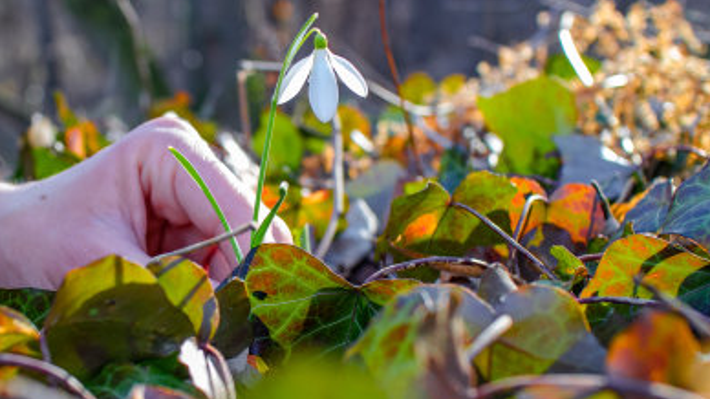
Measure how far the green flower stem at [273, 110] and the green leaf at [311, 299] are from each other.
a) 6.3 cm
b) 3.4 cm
a) 6.3 cm
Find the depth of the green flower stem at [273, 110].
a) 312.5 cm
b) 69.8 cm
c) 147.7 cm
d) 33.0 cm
d) 33.0 cm
